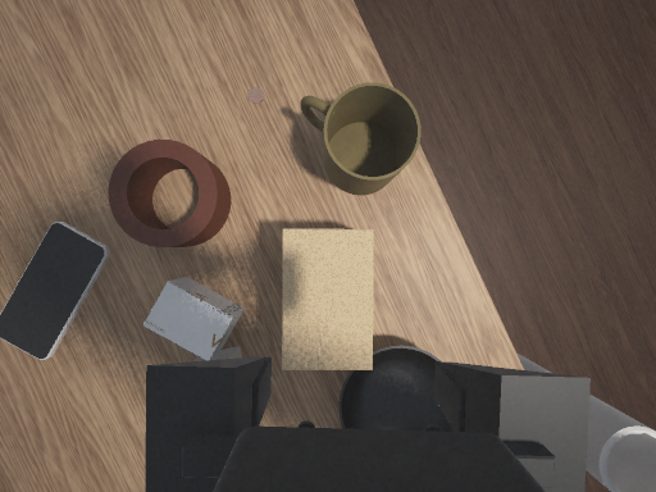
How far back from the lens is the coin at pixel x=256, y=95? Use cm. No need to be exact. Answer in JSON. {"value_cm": 36}
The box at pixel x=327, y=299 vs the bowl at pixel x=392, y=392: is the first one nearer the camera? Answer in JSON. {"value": true}
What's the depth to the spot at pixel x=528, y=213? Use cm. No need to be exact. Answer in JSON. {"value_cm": 103}
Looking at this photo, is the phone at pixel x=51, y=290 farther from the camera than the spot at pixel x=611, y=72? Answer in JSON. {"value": false}
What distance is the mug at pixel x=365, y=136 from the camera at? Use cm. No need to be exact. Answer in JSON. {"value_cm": 36}
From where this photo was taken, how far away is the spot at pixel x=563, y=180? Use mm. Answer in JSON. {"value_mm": 1027}
